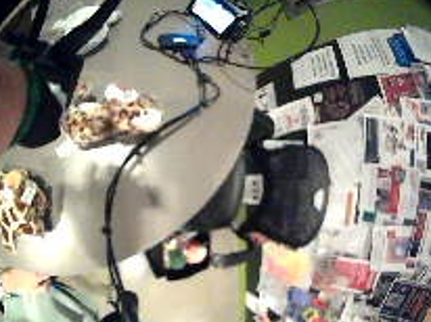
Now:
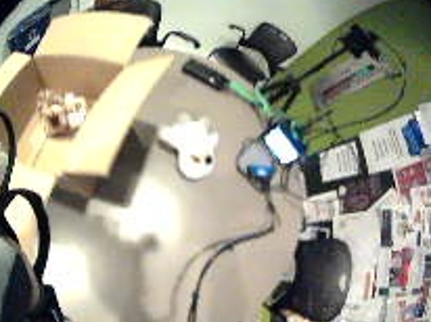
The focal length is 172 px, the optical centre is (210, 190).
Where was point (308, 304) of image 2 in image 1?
[282, 228]
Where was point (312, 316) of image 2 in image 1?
[286, 240]
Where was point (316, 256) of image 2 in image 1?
[287, 168]
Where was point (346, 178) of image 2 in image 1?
[322, 84]
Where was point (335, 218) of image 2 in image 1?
[310, 128]
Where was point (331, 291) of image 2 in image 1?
[305, 210]
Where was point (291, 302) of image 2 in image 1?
[261, 221]
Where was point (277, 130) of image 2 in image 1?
out of view
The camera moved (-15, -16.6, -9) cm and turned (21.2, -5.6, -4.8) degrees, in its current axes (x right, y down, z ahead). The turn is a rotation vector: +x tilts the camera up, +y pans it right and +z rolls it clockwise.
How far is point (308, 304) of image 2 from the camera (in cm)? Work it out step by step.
Same point in image 1: (282, 228)
Lens distortion: too large to triangulate
Depth by eye ≈ 59.8 cm
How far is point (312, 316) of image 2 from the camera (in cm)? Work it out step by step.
Same point in image 1: (286, 240)
Lens distortion: too large to triangulate
Depth by eye ≈ 54.3 cm
